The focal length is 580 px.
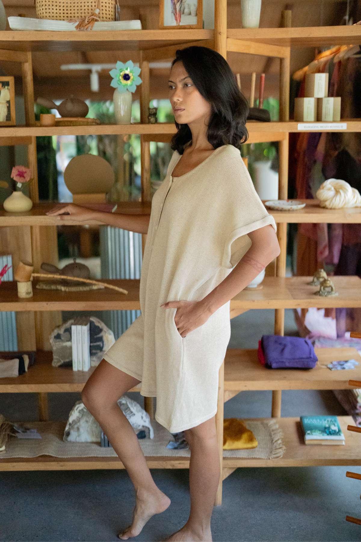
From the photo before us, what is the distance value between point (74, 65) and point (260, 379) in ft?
8.84

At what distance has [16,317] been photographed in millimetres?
4457

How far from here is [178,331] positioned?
6.73 ft

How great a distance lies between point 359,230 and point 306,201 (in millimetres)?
1063

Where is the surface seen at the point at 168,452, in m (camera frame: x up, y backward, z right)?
(-0.88, -2.80, -0.06)

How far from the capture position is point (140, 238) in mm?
4664

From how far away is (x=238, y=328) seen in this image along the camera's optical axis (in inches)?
213

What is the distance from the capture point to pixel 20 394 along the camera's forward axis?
4.04 metres

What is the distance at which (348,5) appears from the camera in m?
3.35

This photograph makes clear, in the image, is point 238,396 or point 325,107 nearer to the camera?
point 325,107

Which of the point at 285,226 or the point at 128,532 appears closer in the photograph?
the point at 128,532

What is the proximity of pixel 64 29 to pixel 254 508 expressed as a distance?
7.60 ft

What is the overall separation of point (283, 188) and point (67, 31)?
1.30m

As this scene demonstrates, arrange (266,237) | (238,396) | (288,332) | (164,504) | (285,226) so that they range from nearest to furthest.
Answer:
(266,237)
(164,504)
(285,226)
(238,396)
(288,332)

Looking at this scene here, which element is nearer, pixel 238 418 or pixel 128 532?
pixel 128 532

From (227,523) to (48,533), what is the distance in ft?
2.59

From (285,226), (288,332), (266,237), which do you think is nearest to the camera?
(266,237)

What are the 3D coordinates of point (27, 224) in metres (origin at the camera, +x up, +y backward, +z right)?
(0.21, -2.64, -0.70)

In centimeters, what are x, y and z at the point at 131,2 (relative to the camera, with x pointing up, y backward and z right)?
(152, -327, -28)

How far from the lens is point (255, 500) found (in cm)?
276

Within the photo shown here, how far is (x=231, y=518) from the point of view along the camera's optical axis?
2.62 meters

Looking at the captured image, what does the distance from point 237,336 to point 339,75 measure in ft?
8.48

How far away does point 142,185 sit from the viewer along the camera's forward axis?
9.73 feet
